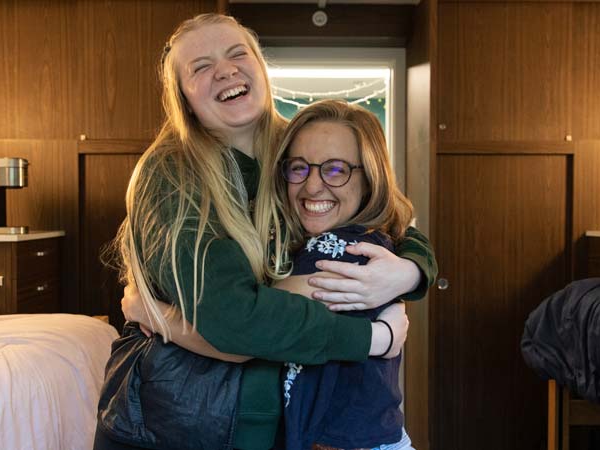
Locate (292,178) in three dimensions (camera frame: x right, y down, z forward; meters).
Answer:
(-0.01, -0.09, 1.26)

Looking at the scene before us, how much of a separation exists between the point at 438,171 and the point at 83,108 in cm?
194

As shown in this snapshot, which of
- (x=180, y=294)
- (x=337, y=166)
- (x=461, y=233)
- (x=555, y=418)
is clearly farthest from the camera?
(x=461, y=233)

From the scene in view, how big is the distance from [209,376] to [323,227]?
1.19 feet

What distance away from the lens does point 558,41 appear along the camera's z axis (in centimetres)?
356

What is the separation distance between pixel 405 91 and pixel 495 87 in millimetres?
521

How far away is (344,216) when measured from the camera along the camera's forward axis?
50.2 inches

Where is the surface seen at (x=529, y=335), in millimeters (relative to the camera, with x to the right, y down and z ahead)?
(1086, 523, 3108)

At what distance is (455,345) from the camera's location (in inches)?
142

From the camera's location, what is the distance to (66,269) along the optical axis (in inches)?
135

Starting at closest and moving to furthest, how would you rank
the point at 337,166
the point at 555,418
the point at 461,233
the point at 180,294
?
the point at 180,294
the point at 337,166
the point at 555,418
the point at 461,233

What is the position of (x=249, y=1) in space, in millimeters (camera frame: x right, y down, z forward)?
(-279, -1234, 3592)

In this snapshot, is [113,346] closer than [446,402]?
Yes

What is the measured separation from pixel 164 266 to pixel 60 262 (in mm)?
2594

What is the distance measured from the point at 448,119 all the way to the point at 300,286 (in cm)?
270

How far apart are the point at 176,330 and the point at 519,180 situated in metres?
2.88

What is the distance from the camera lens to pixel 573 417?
120 inches

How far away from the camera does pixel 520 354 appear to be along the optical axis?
3.60m

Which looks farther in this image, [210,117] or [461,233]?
[461,233]

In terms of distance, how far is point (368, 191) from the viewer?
129 centimetres

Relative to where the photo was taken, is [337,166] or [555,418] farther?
[555,418]

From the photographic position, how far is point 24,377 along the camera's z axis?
203 centimetres

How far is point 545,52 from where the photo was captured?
3.56 metres
